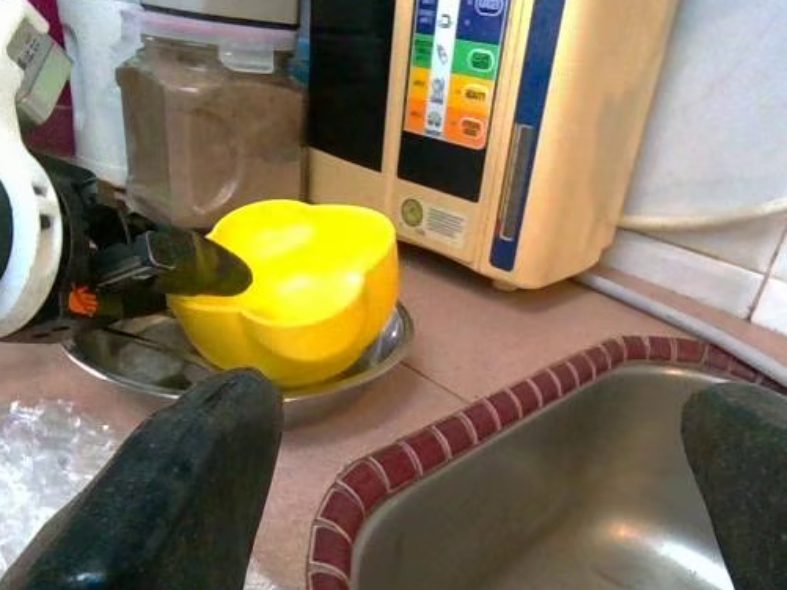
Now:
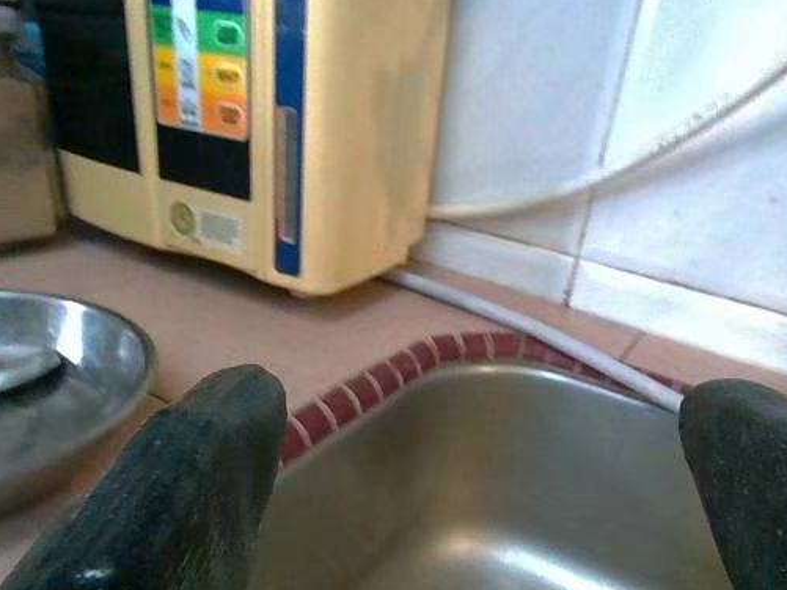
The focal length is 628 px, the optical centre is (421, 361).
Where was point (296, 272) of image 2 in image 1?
[509, 267]
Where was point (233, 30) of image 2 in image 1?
[486, 57]
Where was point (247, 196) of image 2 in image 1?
[475, 198]
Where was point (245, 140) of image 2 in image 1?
[481, 150]
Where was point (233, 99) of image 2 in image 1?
[476, 115]
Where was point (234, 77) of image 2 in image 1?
[481, 96]
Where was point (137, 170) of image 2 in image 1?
[378, 169]
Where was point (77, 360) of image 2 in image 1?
hidden
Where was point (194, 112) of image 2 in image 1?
[438, 123]
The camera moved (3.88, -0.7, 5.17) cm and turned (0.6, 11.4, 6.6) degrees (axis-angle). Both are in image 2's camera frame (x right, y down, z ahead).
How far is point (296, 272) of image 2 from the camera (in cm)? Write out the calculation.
In image 1: (509, 267)
Lens distortion: small
Corrected for the turn = (509, 267) rotated by (-0.6, -11.4, -6.6) degrees = (373, 272)
Parallax in x = 373 − 296 = 77 px
Pixels from centre = 373 − 421 = -48 px
Depth = (focal length × move right − pixels from centre × move ahead) ÷ parallax = (628 × 3.88 − (-48) × 5.17) ÷ 77 = (2436.64 − (-248.16)) ÷ 77 = 2684.8 ÷ 77 = 34.9 cm
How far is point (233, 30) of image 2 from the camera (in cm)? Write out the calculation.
In image 1: (486, 57)
Lens distortion: small
Corrected for the turn = (486, 57) rotated by (-0.6, -11.4, -6.6) degrees = (326, 65)
Parallax in x = 326 − 233 = 93 px
Pixels from centre = 326 − 421 = -95 px
Depth = (focal length × move right − pixels from centre × move ahead) ÷ parallax = (628 × 3.88 − (-95) × 5.17) ÷ 93 = (2436.64 − (-491.15)) ÷ 93 = 2927.79 ÷ 93 = 31.5 cm
